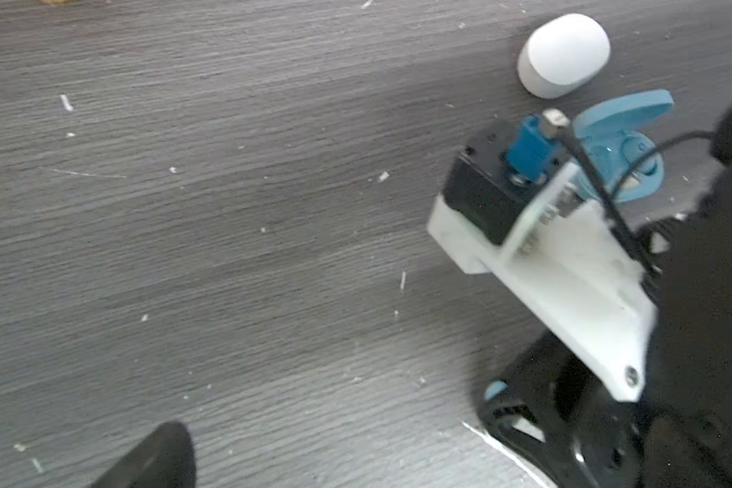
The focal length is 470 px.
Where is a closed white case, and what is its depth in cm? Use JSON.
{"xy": [562, 56], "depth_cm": 29.2}
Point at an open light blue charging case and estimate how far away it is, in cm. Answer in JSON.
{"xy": [626, 147], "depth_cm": 29.0}
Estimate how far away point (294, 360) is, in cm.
24.2
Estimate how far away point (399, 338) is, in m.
0.254
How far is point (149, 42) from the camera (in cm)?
27.6
